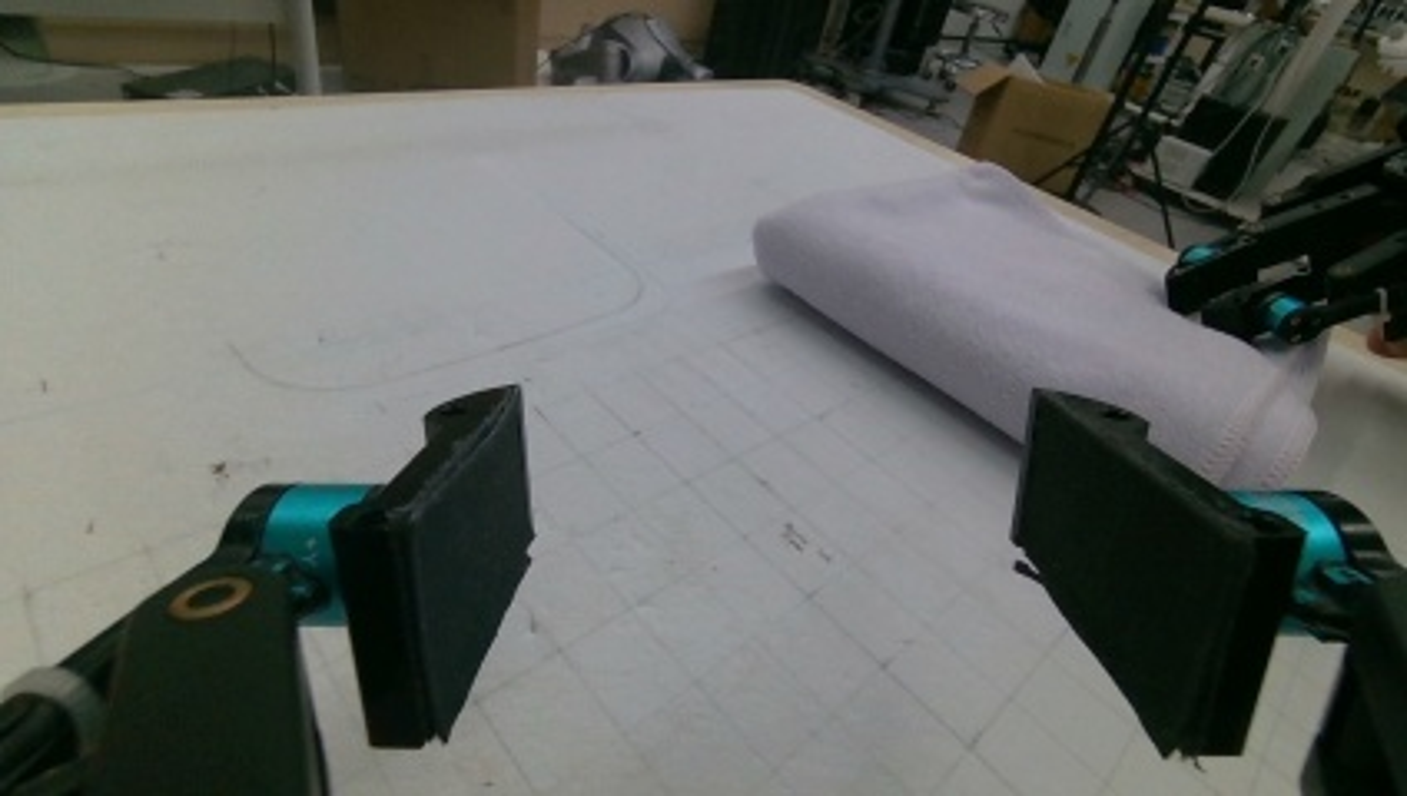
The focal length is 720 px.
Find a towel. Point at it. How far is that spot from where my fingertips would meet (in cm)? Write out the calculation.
Where the fingertips would meet: pixel (765, 445), depth ≈ 11.4 cm
Towel: pixel (940, 263), depth ≈ 27.4 cm
Ahead = object depth − fingertip depth = 27.4 − 11.4 = 16.0 cm
Right of the fingertips ≈ 8.0 cm
Down from the fingertips ≈ -5.9 cm
Straight-line distance = √(ahead² + right² + down²) = √(16.0² + 8.0² + (-5.9)²) = 18.8 cm
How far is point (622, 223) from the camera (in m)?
0.330
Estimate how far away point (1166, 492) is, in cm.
7.3
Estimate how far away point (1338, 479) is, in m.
0.279
